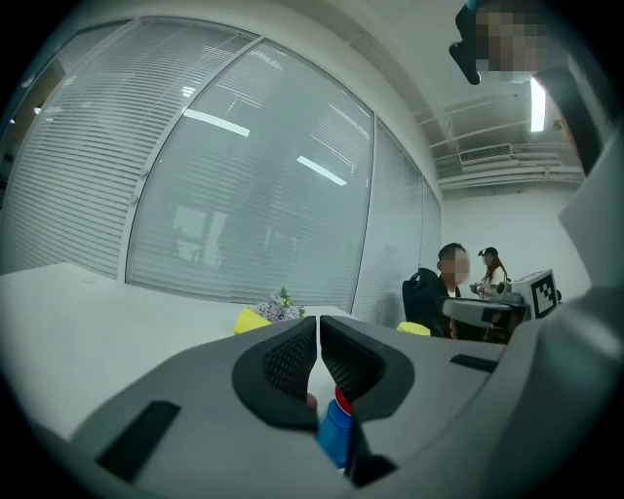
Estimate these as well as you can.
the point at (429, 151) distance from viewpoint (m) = 1.996
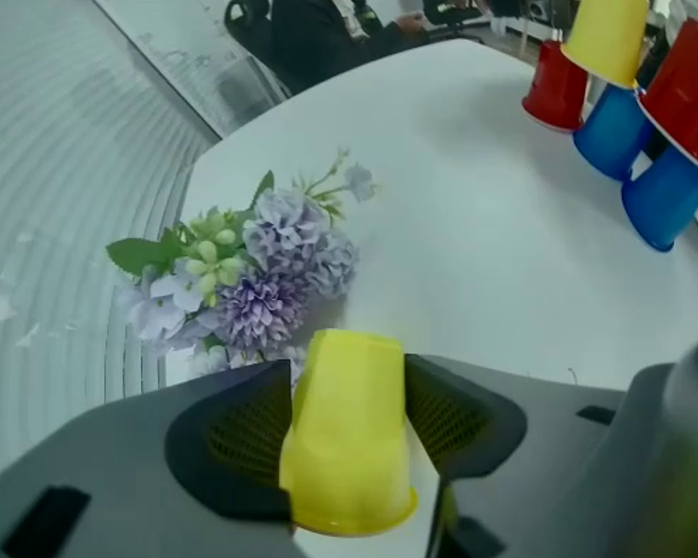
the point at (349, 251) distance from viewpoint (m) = 0.123
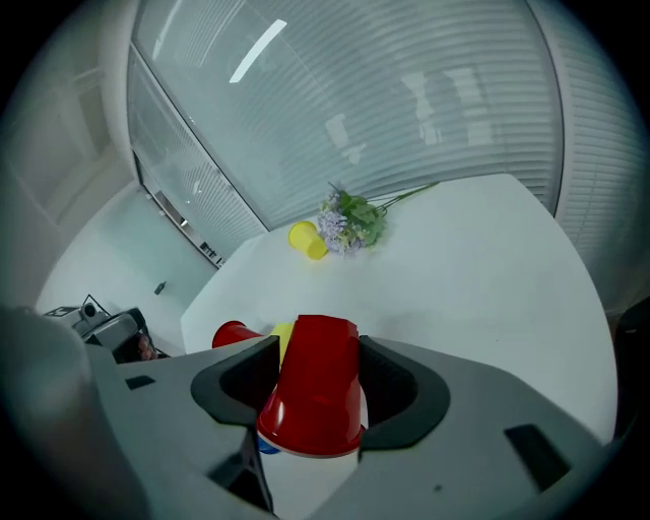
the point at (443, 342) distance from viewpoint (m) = 0.113
